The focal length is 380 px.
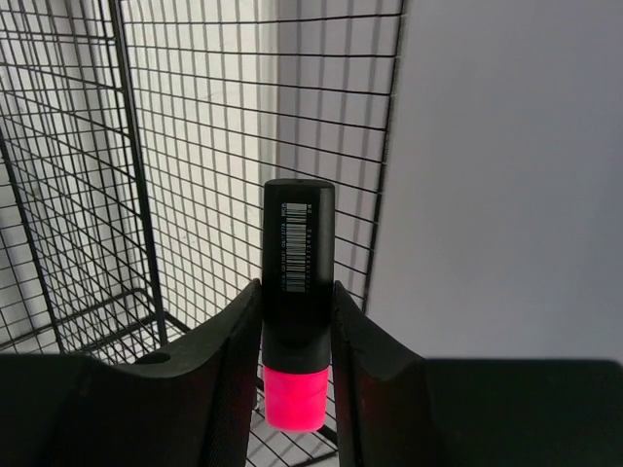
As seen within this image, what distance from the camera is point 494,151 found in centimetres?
29.3

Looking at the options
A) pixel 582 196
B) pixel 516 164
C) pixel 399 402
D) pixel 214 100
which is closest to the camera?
pixel 399 402

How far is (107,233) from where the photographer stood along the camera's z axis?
0.309m

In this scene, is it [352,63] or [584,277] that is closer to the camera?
[584,277]

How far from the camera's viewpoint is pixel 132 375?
0.042 meters

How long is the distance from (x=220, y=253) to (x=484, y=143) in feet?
0.866

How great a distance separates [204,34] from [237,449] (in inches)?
12.66

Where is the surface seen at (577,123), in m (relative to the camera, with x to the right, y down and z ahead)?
(0.179, -0.078, 0.253)

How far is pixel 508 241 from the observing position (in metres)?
0.307

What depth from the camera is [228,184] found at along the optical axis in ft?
1.238

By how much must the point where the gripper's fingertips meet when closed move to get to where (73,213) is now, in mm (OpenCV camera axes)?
(-173, -36, 134)

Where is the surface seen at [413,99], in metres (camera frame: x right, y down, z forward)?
(0.086, -0.118, 0.320)

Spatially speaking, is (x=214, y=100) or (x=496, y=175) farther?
(x=214, y=100)

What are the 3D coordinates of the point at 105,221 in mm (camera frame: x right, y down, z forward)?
(-166, -14, 304)

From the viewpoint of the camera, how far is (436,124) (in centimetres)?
31.4

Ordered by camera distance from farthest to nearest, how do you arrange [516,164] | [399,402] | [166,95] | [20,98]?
[166,95], [516,164], [20,98], [399,402]

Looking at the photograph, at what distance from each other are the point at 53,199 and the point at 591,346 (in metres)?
0.416

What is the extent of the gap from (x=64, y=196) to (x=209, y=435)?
275 mm

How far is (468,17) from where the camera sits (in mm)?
276

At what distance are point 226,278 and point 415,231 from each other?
7.97 inches

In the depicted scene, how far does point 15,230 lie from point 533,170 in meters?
0.372

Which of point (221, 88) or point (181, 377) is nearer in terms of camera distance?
point (181, 377)

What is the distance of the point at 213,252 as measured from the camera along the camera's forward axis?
0.387 metres

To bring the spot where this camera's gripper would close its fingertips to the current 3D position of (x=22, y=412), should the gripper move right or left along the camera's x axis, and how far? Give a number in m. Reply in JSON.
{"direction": "left", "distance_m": 0.017}

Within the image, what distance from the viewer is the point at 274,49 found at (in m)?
0.374

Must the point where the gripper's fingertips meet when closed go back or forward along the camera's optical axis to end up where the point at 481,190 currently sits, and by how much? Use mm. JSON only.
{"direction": "forward", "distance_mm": 158}

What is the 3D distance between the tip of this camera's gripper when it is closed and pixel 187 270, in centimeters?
24.9
